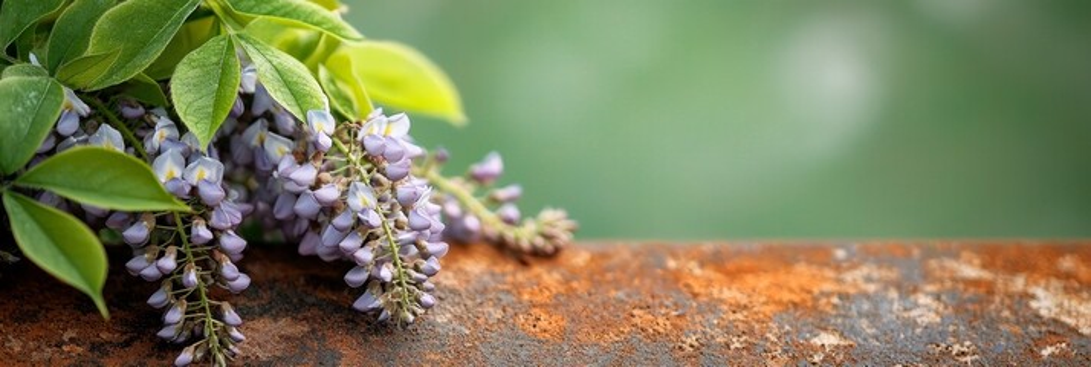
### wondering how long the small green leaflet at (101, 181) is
Approximately 6.2 cm.

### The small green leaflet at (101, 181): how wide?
It's about 2.0 cm across.

